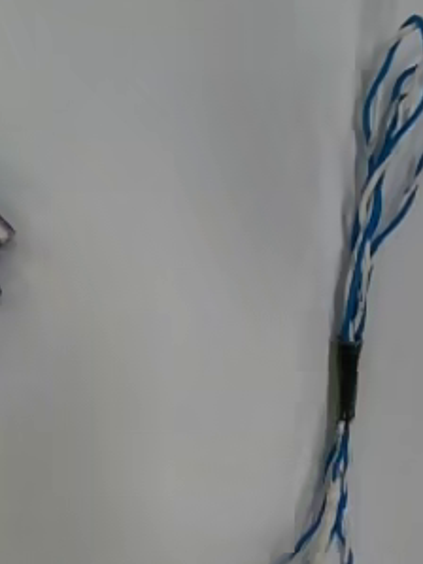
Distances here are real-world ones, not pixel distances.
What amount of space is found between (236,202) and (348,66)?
0.032m

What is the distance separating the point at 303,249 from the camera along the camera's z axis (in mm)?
144

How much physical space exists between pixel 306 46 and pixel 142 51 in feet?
0.094

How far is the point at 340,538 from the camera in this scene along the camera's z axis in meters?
0.166

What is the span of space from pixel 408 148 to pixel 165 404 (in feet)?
0.228

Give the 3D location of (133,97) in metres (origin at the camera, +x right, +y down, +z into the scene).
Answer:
(-0.014, -0.032, 0.133)

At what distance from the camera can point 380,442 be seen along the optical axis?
159 mm

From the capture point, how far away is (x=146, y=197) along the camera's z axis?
0.455 ft

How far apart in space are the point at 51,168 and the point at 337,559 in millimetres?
106

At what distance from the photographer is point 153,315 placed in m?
0.146

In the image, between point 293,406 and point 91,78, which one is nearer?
point 91,78

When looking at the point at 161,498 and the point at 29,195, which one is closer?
the point at 29,195

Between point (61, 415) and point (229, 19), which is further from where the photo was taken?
point (61, 415)

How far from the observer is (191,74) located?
0.132 meters

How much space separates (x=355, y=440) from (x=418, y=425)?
0.046ft

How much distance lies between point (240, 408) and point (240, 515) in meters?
0.027

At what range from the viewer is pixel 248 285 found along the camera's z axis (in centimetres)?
14.5

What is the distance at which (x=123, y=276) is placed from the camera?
0.469ft

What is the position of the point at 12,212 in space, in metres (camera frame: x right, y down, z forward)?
(-0.036, -0.013, 0.138)

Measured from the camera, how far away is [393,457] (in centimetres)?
16.0

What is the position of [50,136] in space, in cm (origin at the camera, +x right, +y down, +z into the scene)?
(-2.8, -2.6, 13.4)
